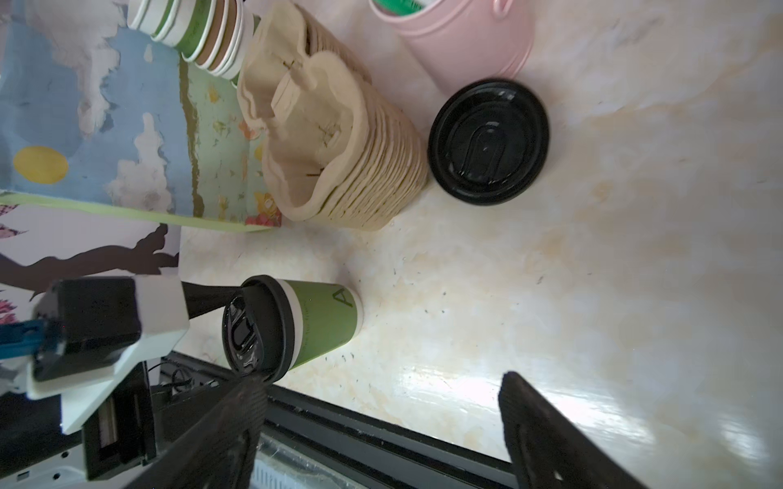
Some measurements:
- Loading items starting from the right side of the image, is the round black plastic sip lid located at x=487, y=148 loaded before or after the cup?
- Before.
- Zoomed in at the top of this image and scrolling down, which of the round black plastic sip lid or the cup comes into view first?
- The round black plastic sip lid.
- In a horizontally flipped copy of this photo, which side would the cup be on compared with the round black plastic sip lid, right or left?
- Right.
